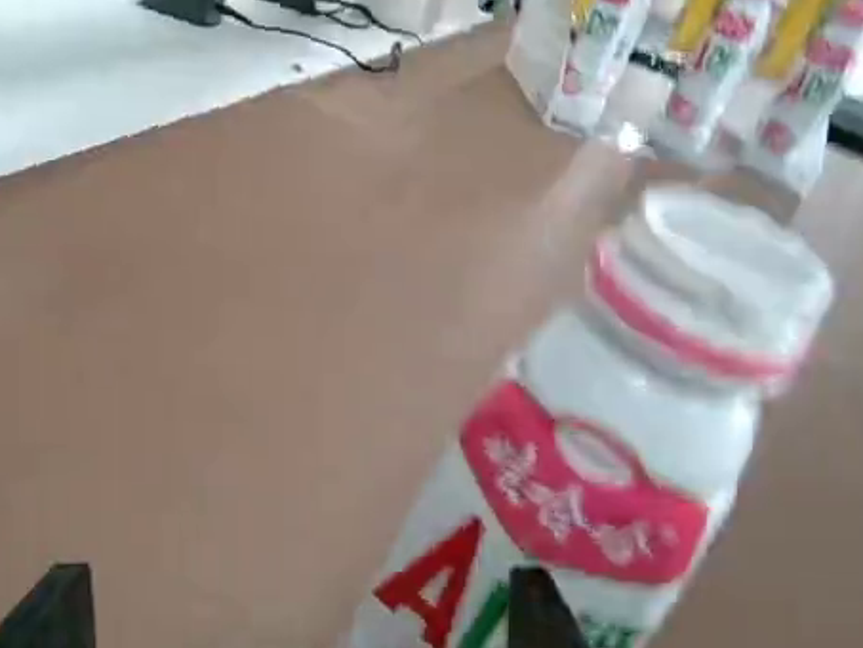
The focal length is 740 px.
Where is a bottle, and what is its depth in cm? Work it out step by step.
Pixel: (597, 462)
Opposite edges: (452, 443), (685, 583)
Size in the image = sqrt((685 - 452)^2 + (583 - 443)^2) = 272 px
Actual size: about 5.5 cm
Distance = focal length * actual size / size in the image = 740 * 5.5 / 272 = 15.0 cm
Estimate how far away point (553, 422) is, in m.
0.146
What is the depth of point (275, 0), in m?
0.961
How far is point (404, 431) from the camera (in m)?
0.365
